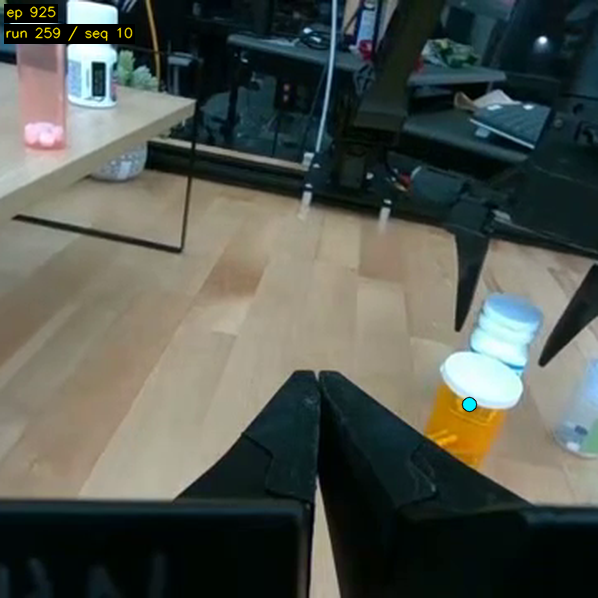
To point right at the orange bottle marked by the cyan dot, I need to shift 0.105 m to the right and 0.105 m down.
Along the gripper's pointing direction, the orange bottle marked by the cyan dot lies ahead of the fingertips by 0.176 m.
